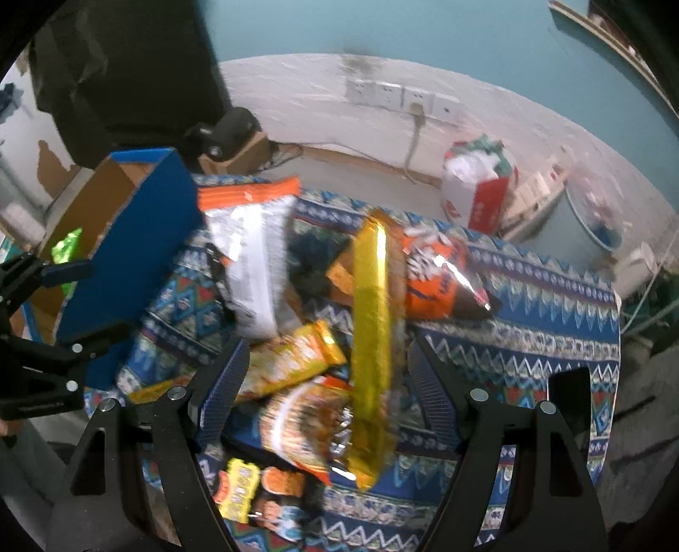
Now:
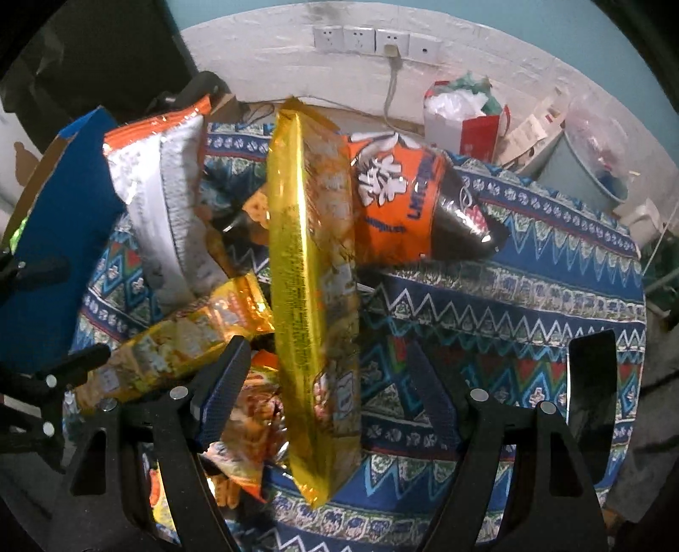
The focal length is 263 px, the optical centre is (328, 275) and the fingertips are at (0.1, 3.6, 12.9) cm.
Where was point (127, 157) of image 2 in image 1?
[228, 218]
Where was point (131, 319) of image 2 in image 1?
[202, 346]
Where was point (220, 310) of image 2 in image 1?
[300, 347]
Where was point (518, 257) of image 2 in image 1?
[511, 313]
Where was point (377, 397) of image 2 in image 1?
[405, 412]
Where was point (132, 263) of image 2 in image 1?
[204, 299]
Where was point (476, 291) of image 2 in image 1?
[479, 338]
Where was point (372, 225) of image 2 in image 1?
[413, 294]
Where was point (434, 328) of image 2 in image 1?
[447, 363]
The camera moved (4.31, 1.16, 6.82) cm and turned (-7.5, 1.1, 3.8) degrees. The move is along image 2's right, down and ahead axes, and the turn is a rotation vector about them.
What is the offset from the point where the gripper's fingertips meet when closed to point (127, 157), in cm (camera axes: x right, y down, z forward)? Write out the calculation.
In image 1: (228, 218)
Lens distortion: too large to triangulate
Estimated depth ≈ 12.0 cm
Right of the camera ≈ -13.1 cm
Down from the camera ≈ -7.7 cm
From the fingertips = (right, down, depth) − fingertips = (-13.1, -7.7, 12.0) − (0.1, 3.6, 12.9) = (-13.2, -11.3, -0.9) cm
Between the fingers? no
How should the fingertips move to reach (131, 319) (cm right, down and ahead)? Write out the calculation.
In image 1: (202, 346)
Lens distortion: too large to triangulate
Estimated depth ≈ 18.4 cm
Right of the camera ≈ -17.7 cm
Down from the camera ≈ 4.0 cm
From the fingertips = (right, down, depth) − fingertips = (-17.7, 4.0, 18.4) − (0.1, 3.6, 12.9) = (-17.8, 0.4, 5.5) cm
Between the fingers? no
